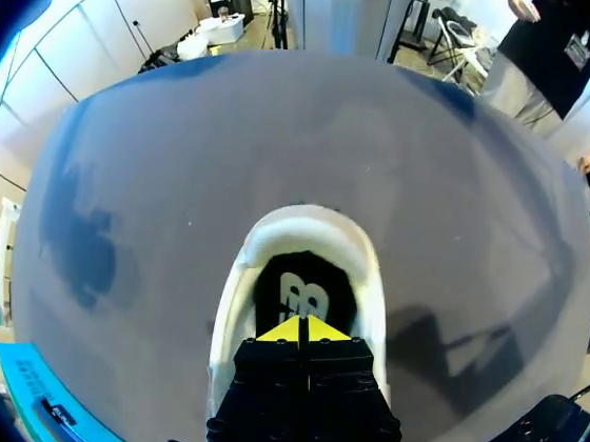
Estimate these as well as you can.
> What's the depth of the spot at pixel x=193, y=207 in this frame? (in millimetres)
It's 208 millimetres away.
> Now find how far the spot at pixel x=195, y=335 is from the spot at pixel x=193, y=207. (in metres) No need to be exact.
I'd say 0.12 metres.
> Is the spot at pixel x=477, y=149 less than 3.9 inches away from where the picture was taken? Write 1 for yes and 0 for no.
0
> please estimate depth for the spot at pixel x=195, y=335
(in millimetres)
Estimated at 171 millimetres.
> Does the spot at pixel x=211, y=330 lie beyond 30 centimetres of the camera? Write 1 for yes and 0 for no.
0
